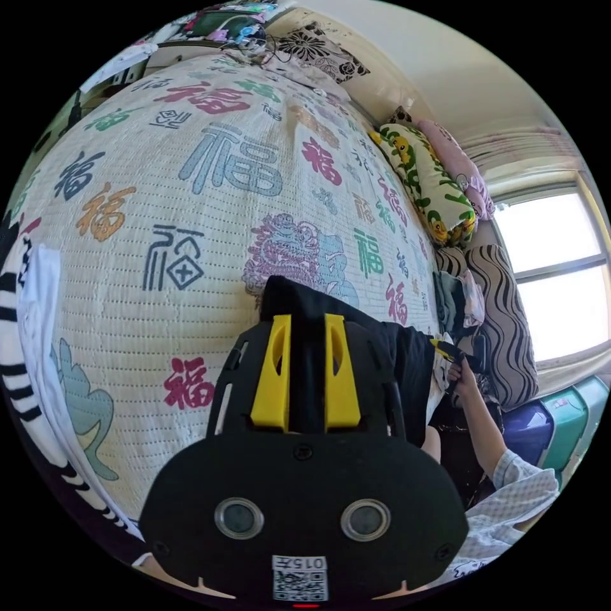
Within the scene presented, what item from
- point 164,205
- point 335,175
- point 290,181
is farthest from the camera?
point 335,175

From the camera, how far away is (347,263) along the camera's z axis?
0.960 feet

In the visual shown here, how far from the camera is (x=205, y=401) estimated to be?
0.137 metres

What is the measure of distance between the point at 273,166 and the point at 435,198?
101.9 cm

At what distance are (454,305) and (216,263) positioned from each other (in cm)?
97.8

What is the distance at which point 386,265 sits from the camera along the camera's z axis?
1.251ft

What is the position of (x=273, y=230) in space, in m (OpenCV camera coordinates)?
(-0.042, -0.101, 0.207)

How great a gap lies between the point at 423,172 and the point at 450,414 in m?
1.405

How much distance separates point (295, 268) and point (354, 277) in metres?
0.122

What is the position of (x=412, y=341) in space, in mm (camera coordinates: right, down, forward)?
(229, 64, 347)

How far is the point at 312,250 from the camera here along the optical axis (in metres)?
0.243

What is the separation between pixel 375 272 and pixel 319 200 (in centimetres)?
17.9

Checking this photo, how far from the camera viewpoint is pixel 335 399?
68mm

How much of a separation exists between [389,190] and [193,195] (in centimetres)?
68.7

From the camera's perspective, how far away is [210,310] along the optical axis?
0.151 metres

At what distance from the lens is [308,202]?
0.839 ft

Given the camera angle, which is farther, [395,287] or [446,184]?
[446,184]

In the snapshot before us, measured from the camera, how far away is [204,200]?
15.4cm

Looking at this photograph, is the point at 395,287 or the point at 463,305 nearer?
the point at 395,287

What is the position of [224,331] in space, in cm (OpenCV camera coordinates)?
(-7.8, 1.9, 15.7)

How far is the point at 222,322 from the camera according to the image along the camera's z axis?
0.157 meters

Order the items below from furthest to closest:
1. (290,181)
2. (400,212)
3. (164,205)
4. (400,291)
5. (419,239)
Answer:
(419,239)
(400,212)
(400,291)
(290,181)
(164,205)

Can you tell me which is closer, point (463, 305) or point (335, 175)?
point (335, 175)
